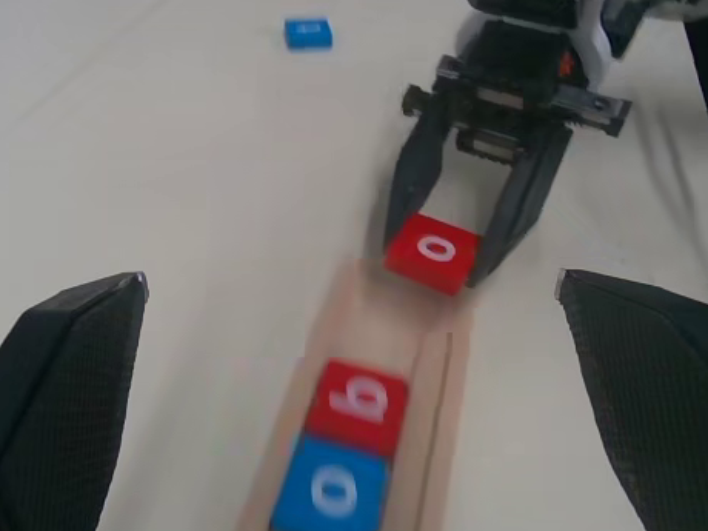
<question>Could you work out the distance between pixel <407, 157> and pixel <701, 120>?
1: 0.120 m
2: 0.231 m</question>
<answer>2</answer>
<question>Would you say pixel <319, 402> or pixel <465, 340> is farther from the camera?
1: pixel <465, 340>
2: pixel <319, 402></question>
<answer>1</answer>
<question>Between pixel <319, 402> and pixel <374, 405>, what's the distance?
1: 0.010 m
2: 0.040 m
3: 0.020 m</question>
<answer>3</answer>
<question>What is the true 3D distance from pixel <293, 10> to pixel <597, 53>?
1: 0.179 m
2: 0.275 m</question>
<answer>2</answer>
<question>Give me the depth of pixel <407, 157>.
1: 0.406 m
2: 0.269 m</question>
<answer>2</answer>
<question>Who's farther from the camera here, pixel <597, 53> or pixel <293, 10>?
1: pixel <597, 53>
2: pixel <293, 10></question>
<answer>2</answer>
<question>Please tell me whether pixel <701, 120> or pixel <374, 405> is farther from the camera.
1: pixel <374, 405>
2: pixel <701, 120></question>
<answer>2</answer>
